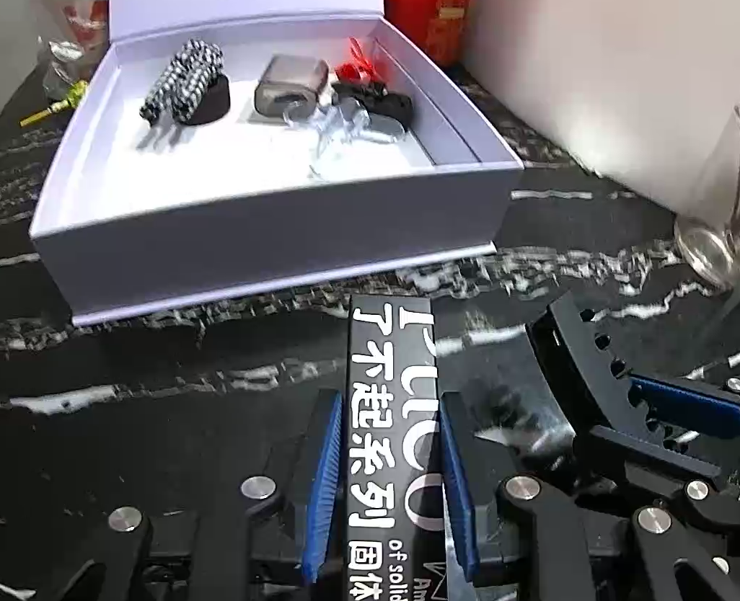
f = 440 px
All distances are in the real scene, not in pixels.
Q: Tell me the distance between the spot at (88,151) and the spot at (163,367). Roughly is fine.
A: 14cm
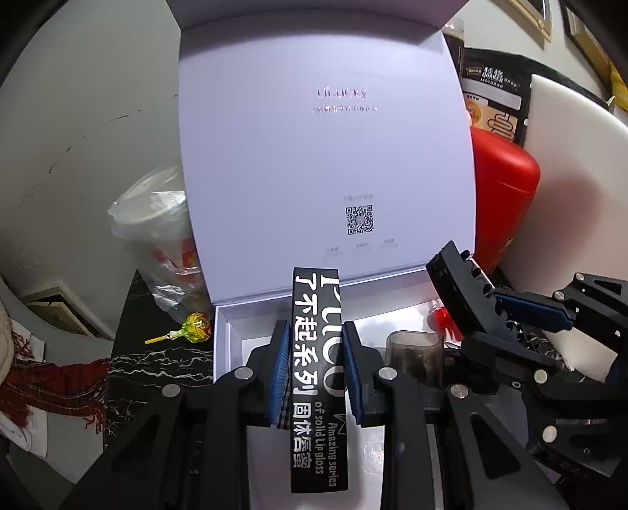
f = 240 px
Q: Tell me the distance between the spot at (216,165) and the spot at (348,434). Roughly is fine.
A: 21cm
